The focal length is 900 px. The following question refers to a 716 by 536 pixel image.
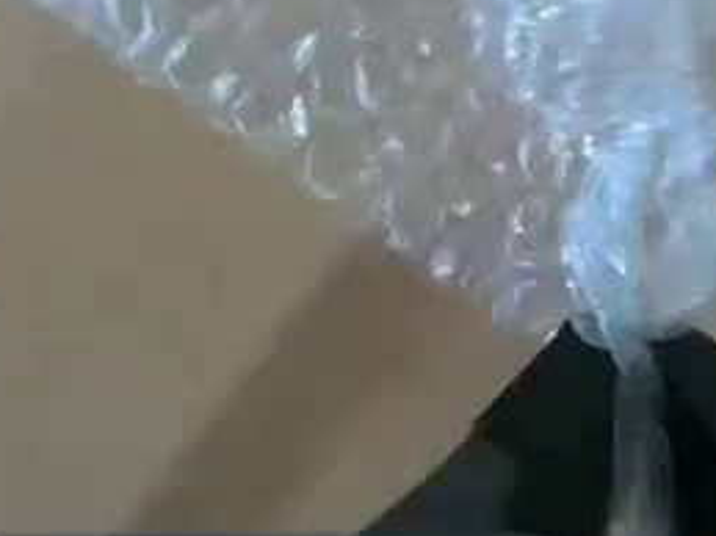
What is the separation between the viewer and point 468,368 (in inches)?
5.70

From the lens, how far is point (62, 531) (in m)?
0.141

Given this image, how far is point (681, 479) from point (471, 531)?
0.104 ft

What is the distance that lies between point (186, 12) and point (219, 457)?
6.8cm

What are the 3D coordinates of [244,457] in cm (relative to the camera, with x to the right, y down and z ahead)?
(-1.6, 2.8, 14.3)

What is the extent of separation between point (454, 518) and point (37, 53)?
0.113 m

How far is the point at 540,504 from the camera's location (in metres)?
0.062

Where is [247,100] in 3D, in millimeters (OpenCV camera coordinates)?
(-17, -26, 146)

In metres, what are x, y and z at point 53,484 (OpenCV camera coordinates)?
(-0.042, 0.030, 0.141)

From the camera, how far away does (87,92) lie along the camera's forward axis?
0.146 m

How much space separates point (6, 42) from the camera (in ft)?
0.478

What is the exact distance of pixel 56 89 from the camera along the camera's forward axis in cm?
14.6

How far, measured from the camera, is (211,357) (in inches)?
5.67

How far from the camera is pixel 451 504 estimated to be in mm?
63

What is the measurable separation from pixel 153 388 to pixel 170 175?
0.032 m

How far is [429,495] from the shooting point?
6.4cm
